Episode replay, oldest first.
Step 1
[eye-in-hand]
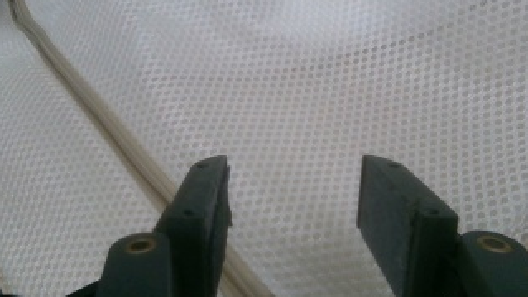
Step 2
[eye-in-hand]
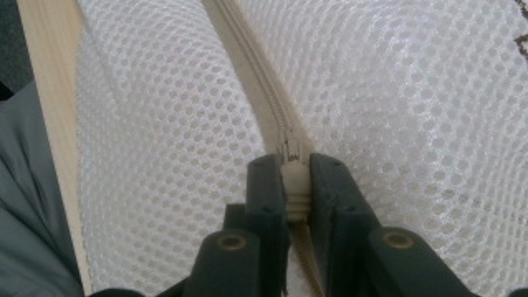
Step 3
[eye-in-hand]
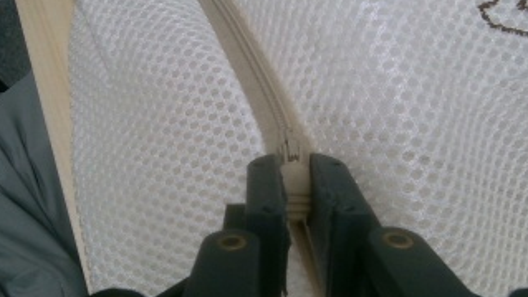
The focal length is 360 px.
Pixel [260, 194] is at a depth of 8 cm.
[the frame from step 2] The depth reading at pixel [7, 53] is 100 cm.
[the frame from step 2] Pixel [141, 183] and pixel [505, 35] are 13 cm apart.
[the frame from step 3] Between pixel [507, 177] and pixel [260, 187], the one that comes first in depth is pixel [260, 187].
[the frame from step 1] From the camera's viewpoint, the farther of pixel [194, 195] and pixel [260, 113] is pixel [260, 113].
